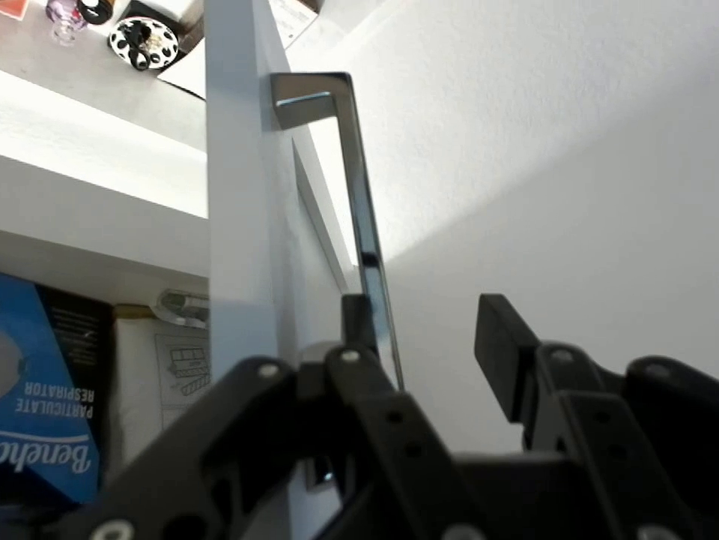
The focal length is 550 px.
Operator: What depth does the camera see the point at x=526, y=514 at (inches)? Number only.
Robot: 3.4
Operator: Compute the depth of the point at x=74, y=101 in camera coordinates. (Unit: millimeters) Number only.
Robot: 773
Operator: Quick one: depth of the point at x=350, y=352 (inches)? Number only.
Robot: 5.0
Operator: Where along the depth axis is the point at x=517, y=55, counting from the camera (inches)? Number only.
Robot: 21.8
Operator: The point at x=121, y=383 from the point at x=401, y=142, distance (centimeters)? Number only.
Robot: 39.9
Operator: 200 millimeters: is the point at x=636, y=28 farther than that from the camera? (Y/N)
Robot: Y.
